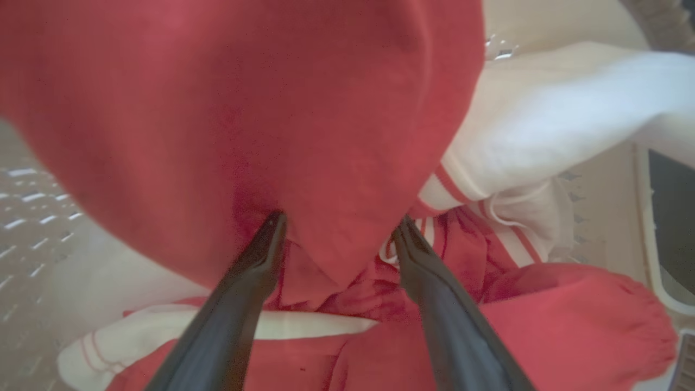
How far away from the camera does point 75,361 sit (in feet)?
0.357

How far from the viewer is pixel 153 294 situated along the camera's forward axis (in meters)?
0.132

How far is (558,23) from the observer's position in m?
0.233

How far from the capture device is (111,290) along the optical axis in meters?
0.127

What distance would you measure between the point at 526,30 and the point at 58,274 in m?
0.364

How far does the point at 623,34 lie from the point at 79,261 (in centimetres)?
41.0

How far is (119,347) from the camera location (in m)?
0.112

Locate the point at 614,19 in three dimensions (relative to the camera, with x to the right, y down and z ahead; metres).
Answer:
(0.233, -0.146, 0.216)

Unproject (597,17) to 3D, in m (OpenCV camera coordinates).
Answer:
(0.224, -0.152, 0.224)

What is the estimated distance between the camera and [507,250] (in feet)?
0.420

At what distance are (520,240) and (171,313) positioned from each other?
0.164 m

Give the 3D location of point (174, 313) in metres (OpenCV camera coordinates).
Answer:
(-0.074, 0.054, 0.114)

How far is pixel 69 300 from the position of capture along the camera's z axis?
116 millimetres

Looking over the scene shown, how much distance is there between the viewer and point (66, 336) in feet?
0.374

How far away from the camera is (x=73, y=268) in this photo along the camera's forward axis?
118 millimetres
